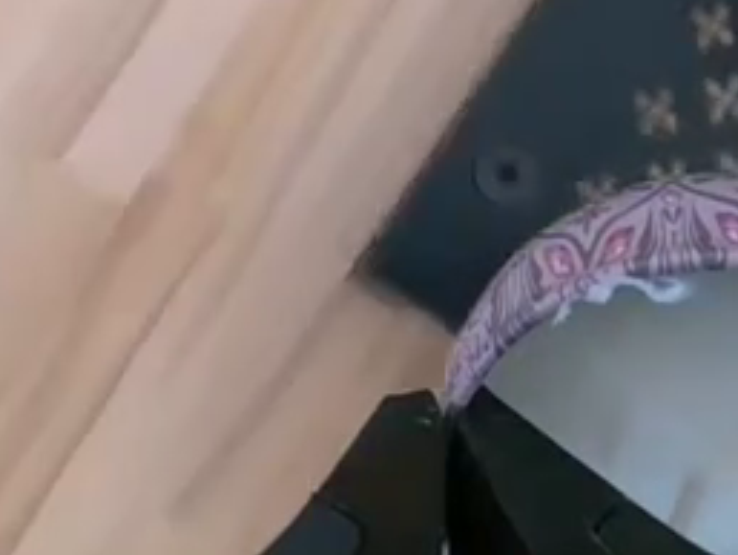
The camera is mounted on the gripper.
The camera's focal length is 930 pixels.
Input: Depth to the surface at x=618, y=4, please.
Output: About 137 mm from the camera.
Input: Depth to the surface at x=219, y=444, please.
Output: About 266 mm from the camera.
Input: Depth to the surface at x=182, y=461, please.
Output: About 265 mm from the camera.
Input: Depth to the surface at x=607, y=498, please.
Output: About 76 mm from the camera.
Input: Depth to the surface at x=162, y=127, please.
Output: About 264 mm from the camera.
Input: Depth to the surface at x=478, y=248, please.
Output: About 136 mm from the camera.
